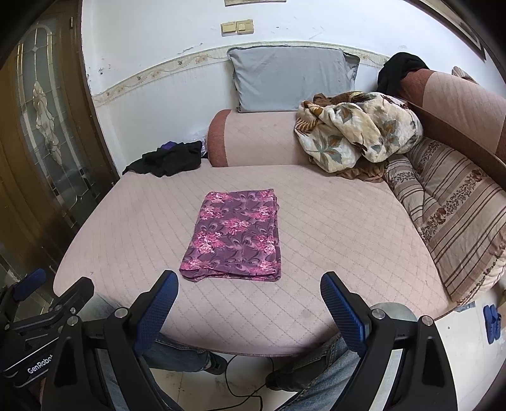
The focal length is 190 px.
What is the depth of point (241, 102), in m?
0.819
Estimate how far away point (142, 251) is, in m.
0.487
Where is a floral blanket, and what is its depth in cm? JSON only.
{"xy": [375, 126], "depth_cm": 51.2}
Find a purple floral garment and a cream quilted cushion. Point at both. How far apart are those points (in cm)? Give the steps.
Purple floral garment: at (234, 242), depth ≈ 45.1 cm
Cream quilted cushion: at (352, 229), depth ≈ 48.7 cm
Offset in the image plane ≈ 32.4 cm
Depth offset = 48.7 - 45.1 = 3.6 cm
Distance = sqrt(offset in the image plane^2 + depth offset^2) = sqrt(32.4^2 + 3.6^2) = 32.6 cm
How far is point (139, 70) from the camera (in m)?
0.772
